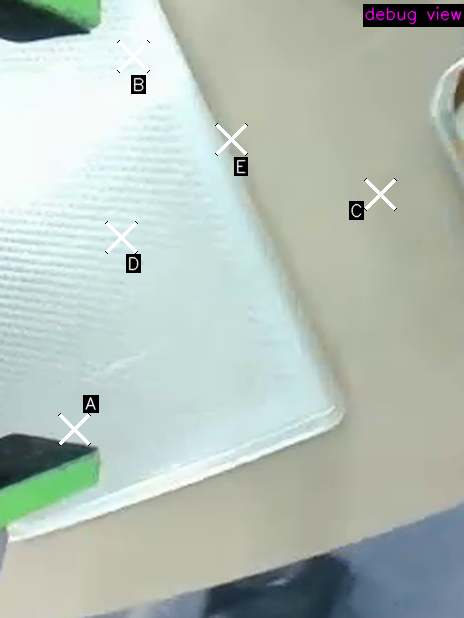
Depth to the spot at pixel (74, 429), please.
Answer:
51.7 cm
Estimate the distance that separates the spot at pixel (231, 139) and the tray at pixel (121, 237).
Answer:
10.2 cm
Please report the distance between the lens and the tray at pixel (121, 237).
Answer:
48.4 cm
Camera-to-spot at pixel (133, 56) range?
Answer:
46.3 cm
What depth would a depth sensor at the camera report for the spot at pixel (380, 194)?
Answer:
42.8 cm
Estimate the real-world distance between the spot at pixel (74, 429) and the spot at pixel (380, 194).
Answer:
27.6 cm
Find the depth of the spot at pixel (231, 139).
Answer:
45.1 cm
